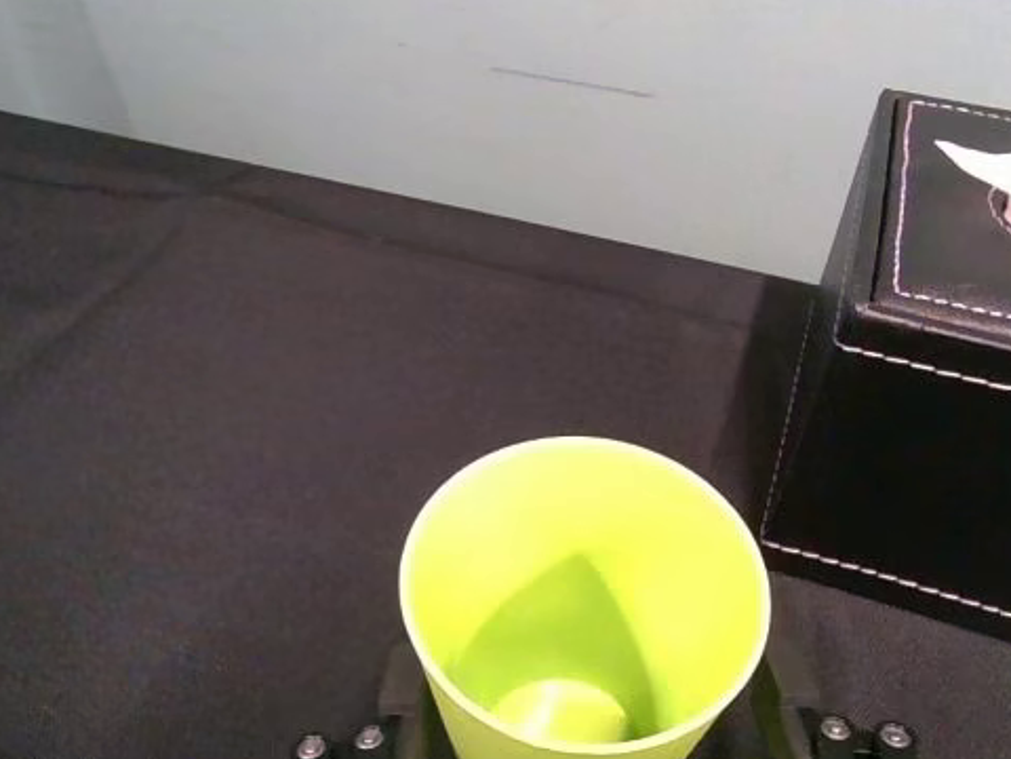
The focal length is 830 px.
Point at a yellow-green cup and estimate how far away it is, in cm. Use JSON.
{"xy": [586, 597], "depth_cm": 18.9}
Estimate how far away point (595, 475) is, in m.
0.17
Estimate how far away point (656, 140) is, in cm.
60.3
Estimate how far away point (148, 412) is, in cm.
28.1
